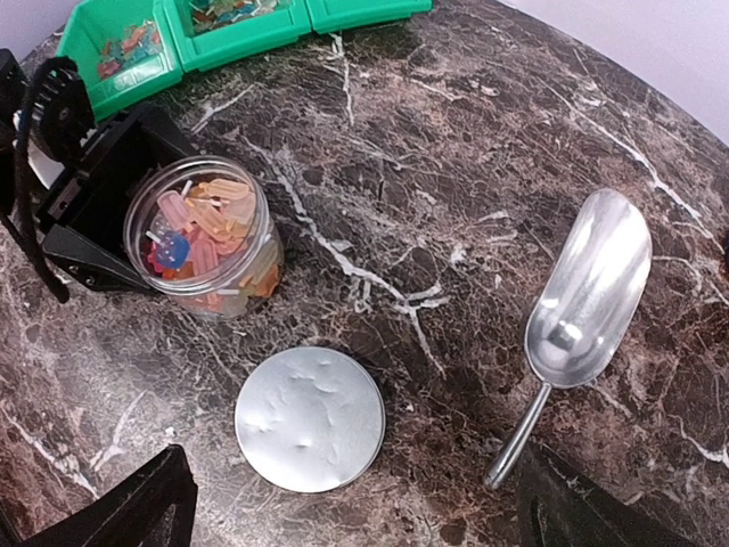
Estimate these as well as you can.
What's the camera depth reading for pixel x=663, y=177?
0.263 m
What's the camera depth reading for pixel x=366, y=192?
0.265 m
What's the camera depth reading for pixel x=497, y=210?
0.256 m
